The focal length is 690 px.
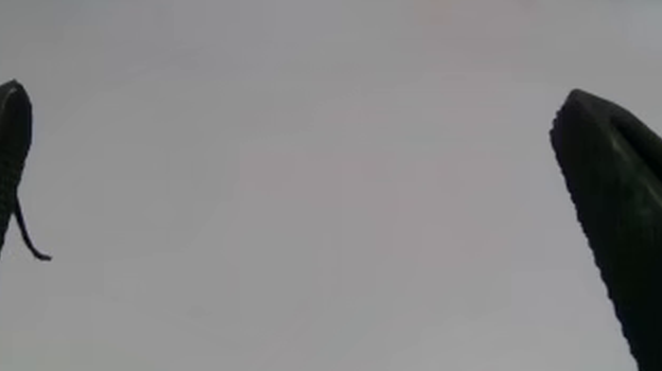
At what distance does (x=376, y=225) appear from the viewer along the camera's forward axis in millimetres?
306

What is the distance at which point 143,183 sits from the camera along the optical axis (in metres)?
0.31

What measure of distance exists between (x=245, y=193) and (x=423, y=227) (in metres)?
0.08

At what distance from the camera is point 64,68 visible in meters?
0.37

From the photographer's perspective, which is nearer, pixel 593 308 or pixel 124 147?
pixel 593 308

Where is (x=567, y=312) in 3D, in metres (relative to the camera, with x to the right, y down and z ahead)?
(0.089, 0.048, 0.283)

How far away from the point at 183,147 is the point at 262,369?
12.8cm

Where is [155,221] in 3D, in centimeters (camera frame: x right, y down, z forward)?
(-7.8, 1.6, 29.7)

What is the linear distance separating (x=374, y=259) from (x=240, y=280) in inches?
2.22

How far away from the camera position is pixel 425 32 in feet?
1.39

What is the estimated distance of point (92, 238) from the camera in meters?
0.29

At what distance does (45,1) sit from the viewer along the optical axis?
42.7 cm

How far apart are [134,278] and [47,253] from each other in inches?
1.62

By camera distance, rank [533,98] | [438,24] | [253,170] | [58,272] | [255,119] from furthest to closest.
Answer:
[438,24], [533,98], [255,119], [253,170], [58,272]

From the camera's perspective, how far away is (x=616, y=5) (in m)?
0.46

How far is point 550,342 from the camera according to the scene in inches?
10.72

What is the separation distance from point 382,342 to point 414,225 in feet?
0.20

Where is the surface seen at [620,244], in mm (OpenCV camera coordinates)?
(38, 8, 99)

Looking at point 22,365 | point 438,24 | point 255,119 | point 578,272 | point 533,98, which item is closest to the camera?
point 22,365

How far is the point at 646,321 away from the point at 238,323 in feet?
0.62

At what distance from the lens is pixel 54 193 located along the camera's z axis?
0.30m

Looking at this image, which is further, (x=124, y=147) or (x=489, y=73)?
(x=489, y=73)

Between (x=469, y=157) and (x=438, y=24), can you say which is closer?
(x=469, y=157)
